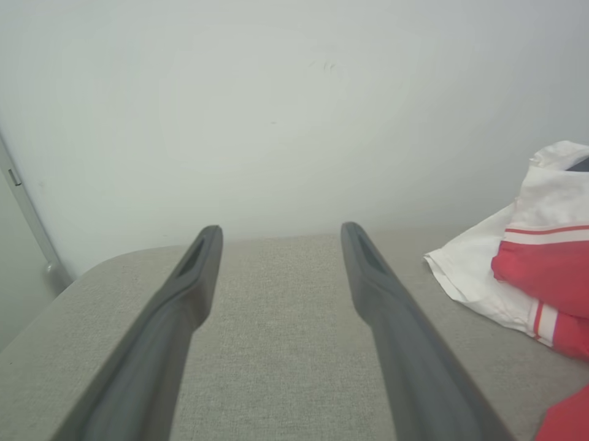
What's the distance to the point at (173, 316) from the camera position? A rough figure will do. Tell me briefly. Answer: 7 centimeters, roughly.
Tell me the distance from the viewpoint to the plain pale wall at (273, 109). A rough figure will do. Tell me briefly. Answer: 56 centimeters or so.
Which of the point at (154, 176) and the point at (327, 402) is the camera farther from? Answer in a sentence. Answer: The farther one is the point at (154, 176).
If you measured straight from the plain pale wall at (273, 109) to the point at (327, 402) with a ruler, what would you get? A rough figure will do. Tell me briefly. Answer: roughly 48 centimeters
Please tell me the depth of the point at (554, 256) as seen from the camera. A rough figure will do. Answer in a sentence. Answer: It's about 25 centimeters away.
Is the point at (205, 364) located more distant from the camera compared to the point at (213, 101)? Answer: No
